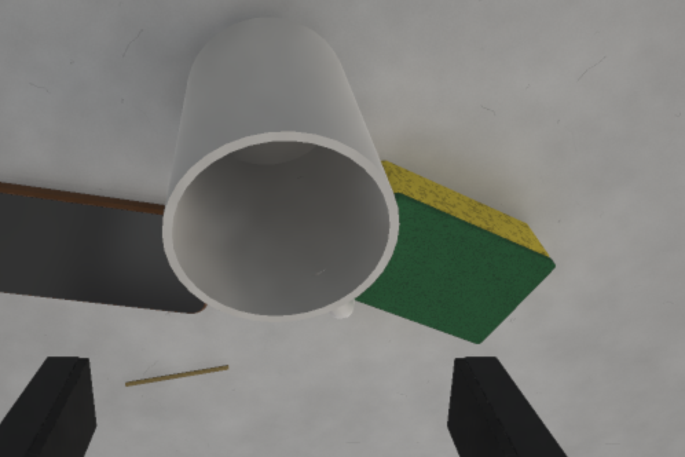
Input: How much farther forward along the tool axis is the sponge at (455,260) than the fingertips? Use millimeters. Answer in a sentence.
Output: In the gripper's forward direction, the gap from the tips to the sponge at (455,260) measures 178 millimeters.
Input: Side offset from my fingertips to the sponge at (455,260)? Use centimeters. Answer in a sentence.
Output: Laterally, the sponge at (455,260) lies away from the gripper tips by 9.2 centimeters to the right.
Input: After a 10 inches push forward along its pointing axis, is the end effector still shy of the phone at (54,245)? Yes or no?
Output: no
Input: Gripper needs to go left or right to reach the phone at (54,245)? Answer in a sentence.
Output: Relative to the gripper, the phone at (54,245) is on the left.
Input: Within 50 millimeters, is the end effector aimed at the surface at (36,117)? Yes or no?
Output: no
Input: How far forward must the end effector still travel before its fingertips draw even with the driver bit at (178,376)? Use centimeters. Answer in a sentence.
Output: Looking down the gripper's axis, the fingertips are behind the driver bit at (178,376) by 23.6 centimeters.
